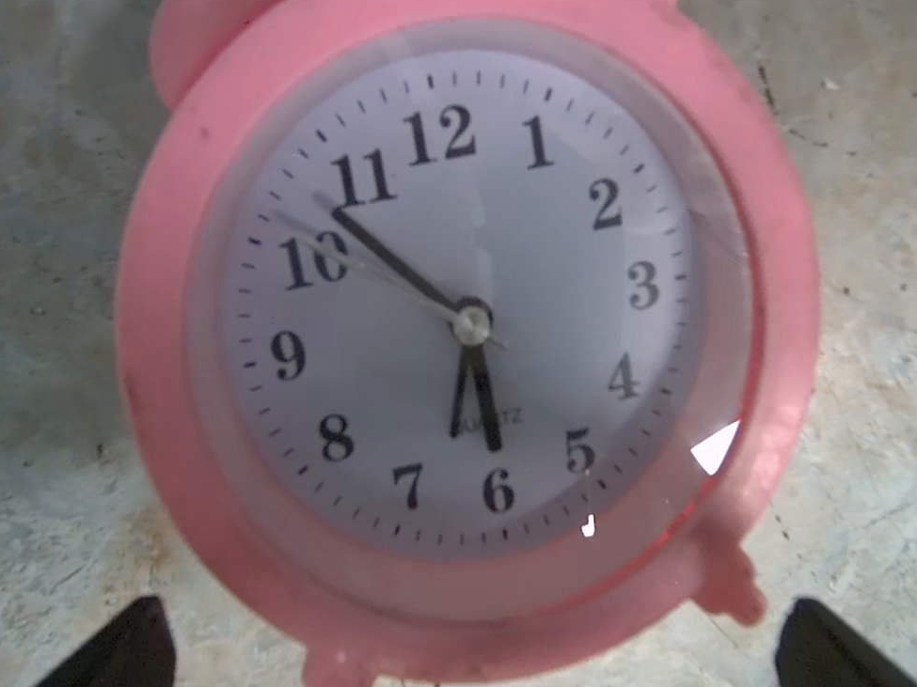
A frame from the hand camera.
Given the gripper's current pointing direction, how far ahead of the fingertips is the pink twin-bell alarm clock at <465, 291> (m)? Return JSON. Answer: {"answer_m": 0.028}
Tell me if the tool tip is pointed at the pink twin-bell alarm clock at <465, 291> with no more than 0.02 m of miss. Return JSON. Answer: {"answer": false}
